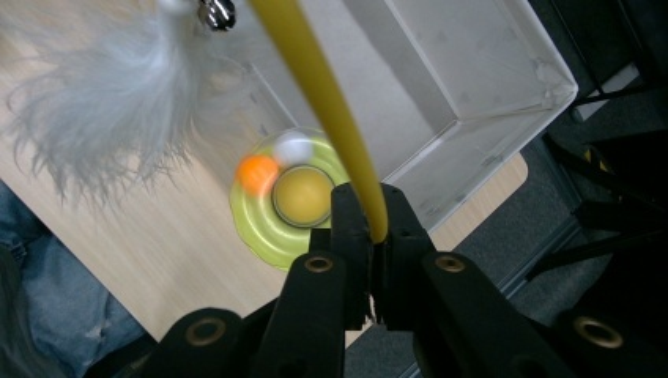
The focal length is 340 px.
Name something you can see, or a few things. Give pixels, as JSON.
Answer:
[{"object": "yellow wire", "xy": [315, 71]}]

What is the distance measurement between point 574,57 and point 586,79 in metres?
0.107

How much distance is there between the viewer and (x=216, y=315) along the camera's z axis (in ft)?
0.199

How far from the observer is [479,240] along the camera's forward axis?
130.2 centimetres

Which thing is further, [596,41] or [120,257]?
[596,41]

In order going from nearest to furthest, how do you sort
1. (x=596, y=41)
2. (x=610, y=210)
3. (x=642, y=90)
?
(x=642, y=90), (x=610, y=210), (x=596, y=41)

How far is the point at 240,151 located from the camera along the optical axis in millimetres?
461

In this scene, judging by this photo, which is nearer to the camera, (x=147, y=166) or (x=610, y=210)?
(x=147, y=166)

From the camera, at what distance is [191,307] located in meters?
0.449

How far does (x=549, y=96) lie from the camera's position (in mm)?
381

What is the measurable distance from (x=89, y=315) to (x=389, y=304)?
1.647ft

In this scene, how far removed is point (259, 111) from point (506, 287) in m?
1.270

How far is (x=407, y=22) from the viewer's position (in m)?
0.508

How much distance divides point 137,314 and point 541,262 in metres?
1.425

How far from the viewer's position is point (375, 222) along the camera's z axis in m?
0.081

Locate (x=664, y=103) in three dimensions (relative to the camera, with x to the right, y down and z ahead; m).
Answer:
(1.504, -0.394, 1.544)

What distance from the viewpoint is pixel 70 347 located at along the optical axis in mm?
440

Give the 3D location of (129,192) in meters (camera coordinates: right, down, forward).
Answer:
(-0.255, 0.004, 0.428)
